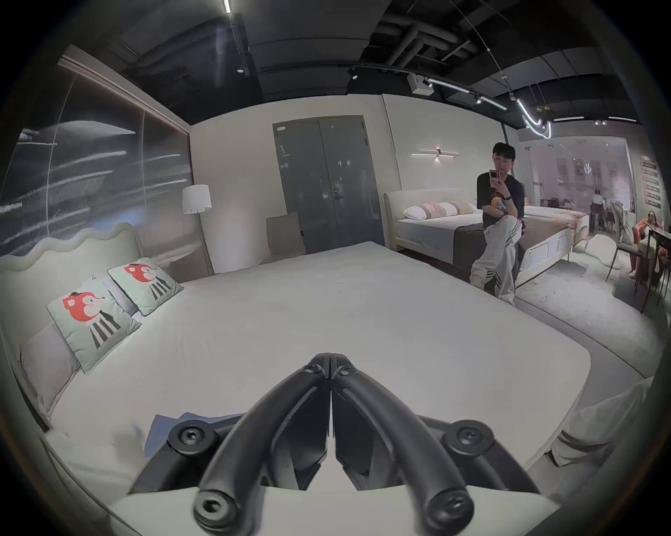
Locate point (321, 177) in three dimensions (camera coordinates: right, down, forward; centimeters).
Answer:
(-20.8, -137.1, 276.0)

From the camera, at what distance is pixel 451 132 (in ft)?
9.356

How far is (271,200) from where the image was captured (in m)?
2.701

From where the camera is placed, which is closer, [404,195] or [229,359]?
[229,359]

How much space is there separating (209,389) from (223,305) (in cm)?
49.7

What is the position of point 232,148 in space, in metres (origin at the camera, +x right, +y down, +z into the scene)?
(-1.557, -1.821, 2.372)

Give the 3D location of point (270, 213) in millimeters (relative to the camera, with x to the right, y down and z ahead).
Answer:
(-958, -821, 2744)

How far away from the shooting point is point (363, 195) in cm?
294.3

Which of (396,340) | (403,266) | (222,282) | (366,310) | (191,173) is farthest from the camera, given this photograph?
(191,173)

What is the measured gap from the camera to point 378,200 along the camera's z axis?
3.004 metres

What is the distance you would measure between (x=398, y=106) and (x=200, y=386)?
409.9 cm

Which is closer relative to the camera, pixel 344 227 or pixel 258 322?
pixel 258 322

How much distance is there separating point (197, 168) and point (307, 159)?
68.82 inches

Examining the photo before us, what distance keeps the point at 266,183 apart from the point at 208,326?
257.0 cm

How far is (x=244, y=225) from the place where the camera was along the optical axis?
8.871ft

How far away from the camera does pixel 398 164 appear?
9.451 feet

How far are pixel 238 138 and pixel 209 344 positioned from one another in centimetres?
308.9

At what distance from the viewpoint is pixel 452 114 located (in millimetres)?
2755

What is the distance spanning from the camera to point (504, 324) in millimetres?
354

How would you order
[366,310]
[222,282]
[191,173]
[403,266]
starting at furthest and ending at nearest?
[191,173] → [222,282] → [403,266] → [366,310]

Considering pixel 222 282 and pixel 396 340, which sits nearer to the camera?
pixel 396 340

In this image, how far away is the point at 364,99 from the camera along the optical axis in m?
2.497

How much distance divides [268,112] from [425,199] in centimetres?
284.6
